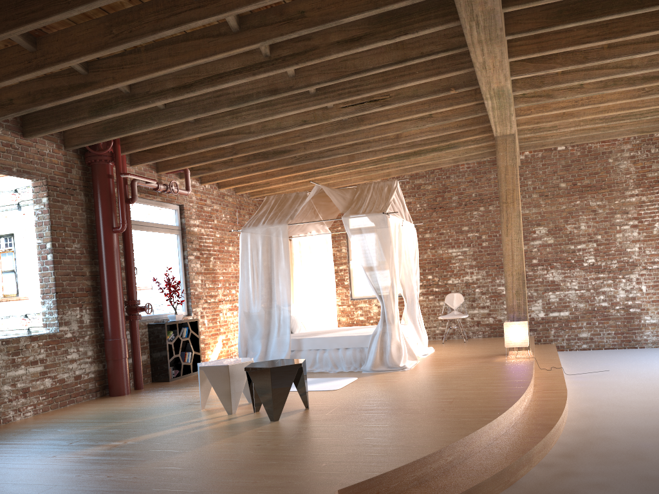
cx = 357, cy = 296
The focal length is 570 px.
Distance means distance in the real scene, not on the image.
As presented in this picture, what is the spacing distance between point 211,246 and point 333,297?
2306mm

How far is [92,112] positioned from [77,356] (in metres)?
2.87

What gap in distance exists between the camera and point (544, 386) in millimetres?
6567

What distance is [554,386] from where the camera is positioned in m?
6.52

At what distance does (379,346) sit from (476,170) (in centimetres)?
471

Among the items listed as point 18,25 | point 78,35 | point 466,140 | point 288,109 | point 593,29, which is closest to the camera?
point 18,25

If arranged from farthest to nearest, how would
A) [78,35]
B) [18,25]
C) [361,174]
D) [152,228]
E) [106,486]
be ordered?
[361,174] → [152,228] → [78,35] → [18,25] → [106,486]

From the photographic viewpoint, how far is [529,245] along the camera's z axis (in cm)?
1044

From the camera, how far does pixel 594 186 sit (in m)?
10.1

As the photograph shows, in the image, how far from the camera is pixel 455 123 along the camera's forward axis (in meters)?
8.38

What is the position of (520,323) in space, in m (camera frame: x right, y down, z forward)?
(2.19, 0.37, 7.65)

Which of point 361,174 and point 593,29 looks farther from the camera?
point 361,174

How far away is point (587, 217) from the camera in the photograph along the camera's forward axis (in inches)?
399

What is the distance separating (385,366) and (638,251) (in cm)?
538

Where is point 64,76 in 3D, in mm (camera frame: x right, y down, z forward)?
(-2808, -2094, 5420)

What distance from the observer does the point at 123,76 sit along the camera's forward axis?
522 centimetres

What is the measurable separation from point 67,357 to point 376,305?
19.7ft

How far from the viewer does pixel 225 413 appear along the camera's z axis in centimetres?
559

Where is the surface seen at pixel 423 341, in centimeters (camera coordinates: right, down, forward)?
(104, 72, 889)

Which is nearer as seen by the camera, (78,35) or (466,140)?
(78,35)

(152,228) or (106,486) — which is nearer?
(106,486)

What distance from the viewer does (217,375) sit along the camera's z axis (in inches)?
218

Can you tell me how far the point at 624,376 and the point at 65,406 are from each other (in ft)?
23.0
